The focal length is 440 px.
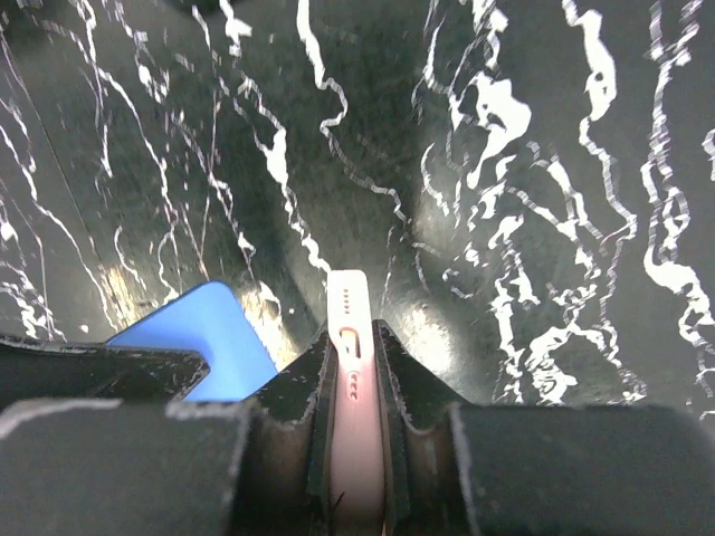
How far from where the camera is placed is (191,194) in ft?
0.835

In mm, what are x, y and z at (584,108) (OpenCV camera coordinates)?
(120, -88, 233)

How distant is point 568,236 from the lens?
0.252 metres

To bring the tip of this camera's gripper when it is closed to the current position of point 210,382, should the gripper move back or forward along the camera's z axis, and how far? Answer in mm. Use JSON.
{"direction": "forward", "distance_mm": 70}

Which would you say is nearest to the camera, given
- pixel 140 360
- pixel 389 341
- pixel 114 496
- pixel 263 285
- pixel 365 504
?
pixel 114 496

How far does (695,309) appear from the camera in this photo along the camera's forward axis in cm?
26.1

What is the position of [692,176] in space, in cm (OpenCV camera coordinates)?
(18.3, -5.3, 24.0)

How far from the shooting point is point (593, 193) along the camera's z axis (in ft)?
0.804

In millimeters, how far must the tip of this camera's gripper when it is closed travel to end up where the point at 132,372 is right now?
94

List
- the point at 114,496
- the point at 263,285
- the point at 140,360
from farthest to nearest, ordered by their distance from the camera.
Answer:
the point at 263,285
the point at 140,360
the point at 114,496

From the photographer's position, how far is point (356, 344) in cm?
11.8

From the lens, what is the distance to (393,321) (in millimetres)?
271

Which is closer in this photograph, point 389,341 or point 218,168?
point 389,341

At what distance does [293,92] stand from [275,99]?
0.011 m

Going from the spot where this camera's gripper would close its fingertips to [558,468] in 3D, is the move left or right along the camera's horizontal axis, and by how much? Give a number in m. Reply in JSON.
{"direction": "right", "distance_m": 0.016}

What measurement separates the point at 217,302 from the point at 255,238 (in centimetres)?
5.6

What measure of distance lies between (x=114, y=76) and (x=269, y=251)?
12.7 centimetres

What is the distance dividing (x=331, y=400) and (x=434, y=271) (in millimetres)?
182

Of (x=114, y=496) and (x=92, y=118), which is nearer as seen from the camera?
(x=114, y=496)

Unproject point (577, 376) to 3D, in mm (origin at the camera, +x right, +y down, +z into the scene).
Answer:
(137, 66, 277)

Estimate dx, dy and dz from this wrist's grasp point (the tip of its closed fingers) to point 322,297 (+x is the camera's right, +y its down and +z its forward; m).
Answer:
(-0.022, -0.004, 0.119)

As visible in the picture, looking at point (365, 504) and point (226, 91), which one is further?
point (226, 91)

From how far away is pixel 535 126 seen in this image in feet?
0.777

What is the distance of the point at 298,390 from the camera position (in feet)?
0.285

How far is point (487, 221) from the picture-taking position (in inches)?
9.92

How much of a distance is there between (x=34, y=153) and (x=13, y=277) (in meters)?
0.081

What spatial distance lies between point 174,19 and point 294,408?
0.236 metres
